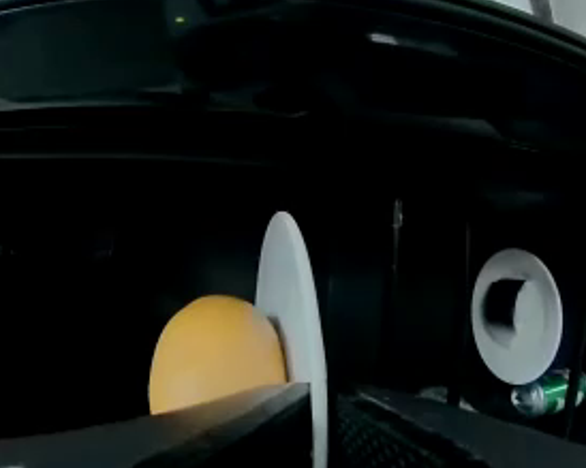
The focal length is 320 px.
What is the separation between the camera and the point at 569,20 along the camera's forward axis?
1.863ft

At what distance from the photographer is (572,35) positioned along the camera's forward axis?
0.09 m

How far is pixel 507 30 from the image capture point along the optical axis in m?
0.09

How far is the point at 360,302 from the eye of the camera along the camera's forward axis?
0.38 m

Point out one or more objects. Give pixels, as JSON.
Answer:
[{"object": "plate", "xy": [291, 332]}, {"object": "food", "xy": [208, 355]}]

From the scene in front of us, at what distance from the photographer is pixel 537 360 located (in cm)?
26.5

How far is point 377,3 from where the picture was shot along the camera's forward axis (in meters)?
0.09

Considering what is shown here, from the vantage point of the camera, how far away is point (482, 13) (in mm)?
84

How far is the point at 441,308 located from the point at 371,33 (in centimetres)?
39.1

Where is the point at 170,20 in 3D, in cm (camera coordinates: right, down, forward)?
(-4.2, -7.1, 9.3)

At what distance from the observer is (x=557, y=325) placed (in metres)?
0.25

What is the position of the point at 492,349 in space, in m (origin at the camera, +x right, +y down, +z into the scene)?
(0.237, 0.140, 0.331)

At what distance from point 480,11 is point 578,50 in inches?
1.83
